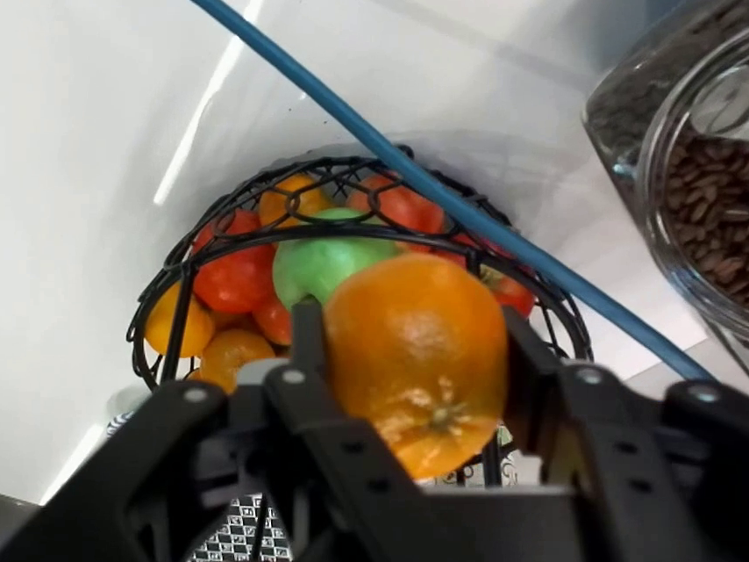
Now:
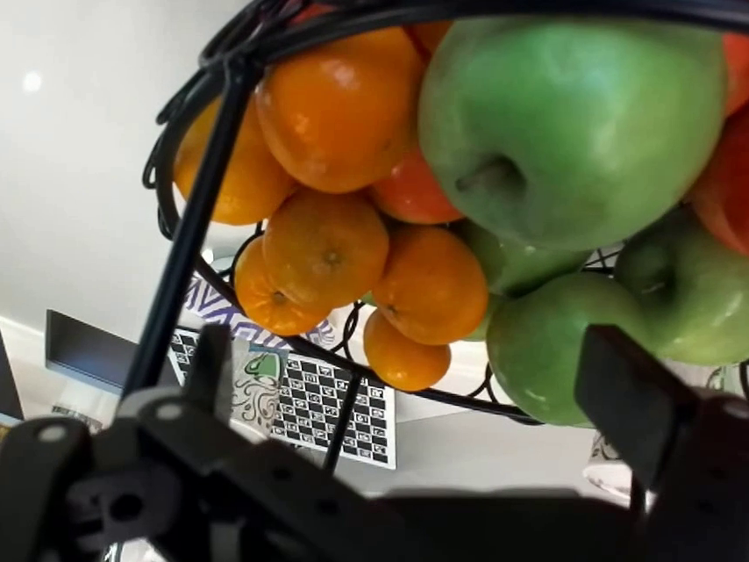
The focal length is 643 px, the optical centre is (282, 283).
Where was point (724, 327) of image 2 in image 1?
hidden
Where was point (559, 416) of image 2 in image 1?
hidden
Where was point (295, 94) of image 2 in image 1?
[215, 278]
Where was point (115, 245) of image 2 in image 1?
[47, 409]
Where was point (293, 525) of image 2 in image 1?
on the gripper
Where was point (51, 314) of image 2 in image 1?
out of view
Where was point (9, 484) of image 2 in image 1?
on the gripper
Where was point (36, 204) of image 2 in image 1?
out of view
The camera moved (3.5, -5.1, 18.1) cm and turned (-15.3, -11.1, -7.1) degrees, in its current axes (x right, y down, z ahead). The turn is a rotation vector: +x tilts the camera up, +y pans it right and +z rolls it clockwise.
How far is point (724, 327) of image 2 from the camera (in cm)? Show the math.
Match in image 1: hidden, so can't triangulate
Estimated depth ~ 28.2 cm
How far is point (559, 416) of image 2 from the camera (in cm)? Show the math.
Match in image 1: hidden, so can't triangulate
Estimated depth ~ 29.8 cm
